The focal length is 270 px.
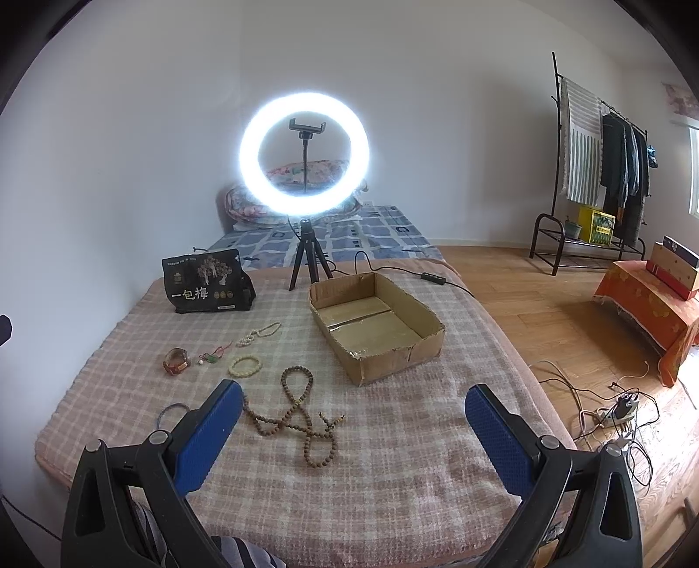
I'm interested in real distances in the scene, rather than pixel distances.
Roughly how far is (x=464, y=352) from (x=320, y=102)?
1.812ft

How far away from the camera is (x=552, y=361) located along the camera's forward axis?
2.743 ft

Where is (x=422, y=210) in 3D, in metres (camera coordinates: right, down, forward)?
(0.516, -0.682, 1.845)

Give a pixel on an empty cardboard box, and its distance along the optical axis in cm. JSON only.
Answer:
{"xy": [376, 323], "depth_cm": 54.4}

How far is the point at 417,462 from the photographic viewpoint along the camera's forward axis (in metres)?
0.287

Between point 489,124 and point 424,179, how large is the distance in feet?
2.316

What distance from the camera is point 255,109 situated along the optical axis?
4.491 ft

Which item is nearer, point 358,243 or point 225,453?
point 225,453

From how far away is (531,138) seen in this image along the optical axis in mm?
1470

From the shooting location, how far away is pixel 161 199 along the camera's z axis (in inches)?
29.96

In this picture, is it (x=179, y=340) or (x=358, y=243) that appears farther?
(x=358, y=243)

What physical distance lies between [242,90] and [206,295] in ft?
5.324

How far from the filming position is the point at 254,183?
1.599ft

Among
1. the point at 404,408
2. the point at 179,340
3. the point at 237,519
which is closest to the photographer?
the point at 237,519

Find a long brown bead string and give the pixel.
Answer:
[297, 420]

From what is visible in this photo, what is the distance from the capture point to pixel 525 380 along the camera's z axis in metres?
0.388

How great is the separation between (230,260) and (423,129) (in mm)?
1636

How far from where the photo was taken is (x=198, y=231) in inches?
42.40

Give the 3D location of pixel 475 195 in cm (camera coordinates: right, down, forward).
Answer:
(94.1, -82.4, 176.7)

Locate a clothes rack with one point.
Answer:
[603,166]

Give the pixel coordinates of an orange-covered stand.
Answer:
(647,302)
